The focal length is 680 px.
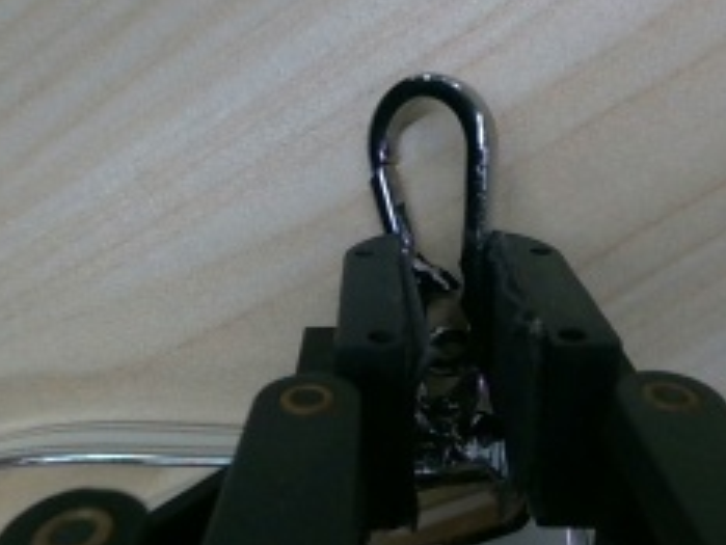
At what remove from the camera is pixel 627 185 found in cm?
10.7

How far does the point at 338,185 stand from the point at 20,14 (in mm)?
66

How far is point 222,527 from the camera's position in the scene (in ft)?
0.183

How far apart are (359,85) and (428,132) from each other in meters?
0.014

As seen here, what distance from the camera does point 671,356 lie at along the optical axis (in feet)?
0.354

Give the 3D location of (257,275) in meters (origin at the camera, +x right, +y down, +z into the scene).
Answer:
(-0.018, 0.000, 0.119)

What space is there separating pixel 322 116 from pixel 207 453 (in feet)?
0.208

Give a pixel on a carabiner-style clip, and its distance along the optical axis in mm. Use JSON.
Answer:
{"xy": [434, 175], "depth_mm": 115}

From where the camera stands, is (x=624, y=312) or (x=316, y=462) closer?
(x=316, y=462)

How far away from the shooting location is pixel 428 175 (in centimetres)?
11.5

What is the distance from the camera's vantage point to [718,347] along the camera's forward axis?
4.19 inches

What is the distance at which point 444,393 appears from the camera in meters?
0.093

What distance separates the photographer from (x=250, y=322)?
12.0 cm

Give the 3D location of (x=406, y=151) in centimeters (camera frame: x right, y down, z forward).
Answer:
(0.8, -2.1, 11.7)

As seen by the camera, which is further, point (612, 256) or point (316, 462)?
point (612, 256)

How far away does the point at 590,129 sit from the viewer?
108 mm

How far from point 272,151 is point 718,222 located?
0.074m

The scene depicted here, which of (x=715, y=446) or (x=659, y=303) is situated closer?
(x=715, y=446)
